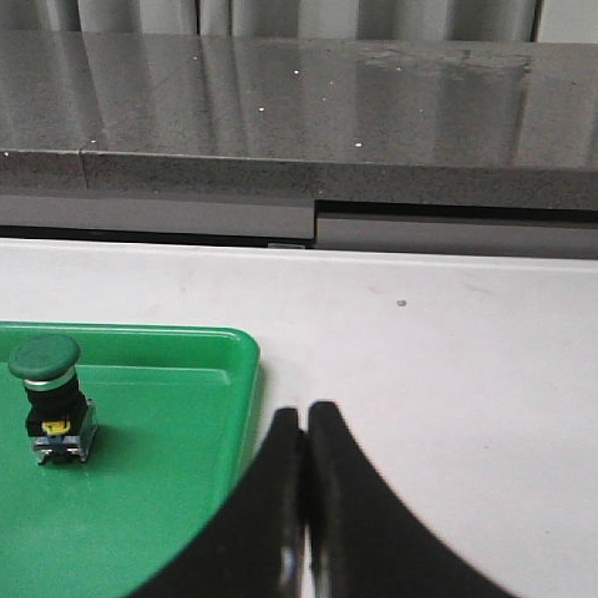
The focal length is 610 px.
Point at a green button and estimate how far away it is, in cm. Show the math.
Position in the image: (44, 358)
Opposite edges: (10, 357), (77, 357)
Apparent size = 77 - 10 = 67 px
True size ~ 3.7 cm
Depth = focal length * true size / apparent size = 610 * 3.7 / 67 = 33.7 cm
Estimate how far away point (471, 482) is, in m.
0.377
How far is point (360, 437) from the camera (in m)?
0.407
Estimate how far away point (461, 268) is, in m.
0.592
